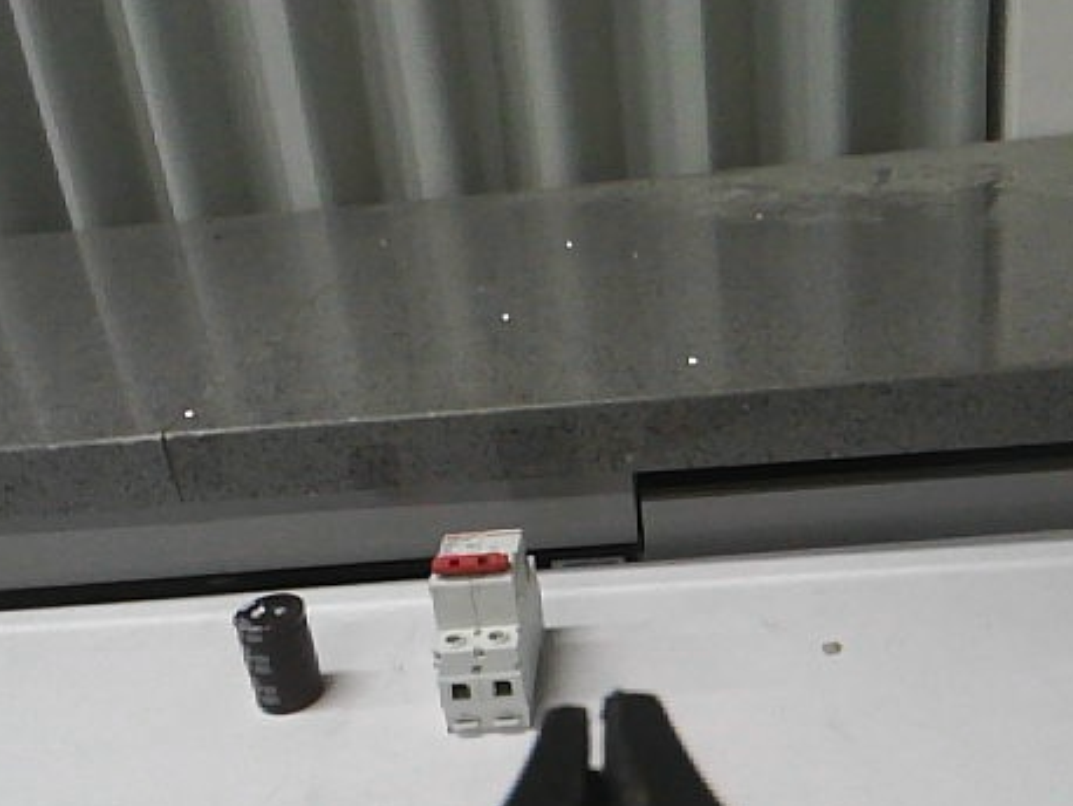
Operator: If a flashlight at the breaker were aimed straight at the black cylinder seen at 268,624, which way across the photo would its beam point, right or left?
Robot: left
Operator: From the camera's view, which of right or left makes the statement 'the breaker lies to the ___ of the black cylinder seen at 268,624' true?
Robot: right
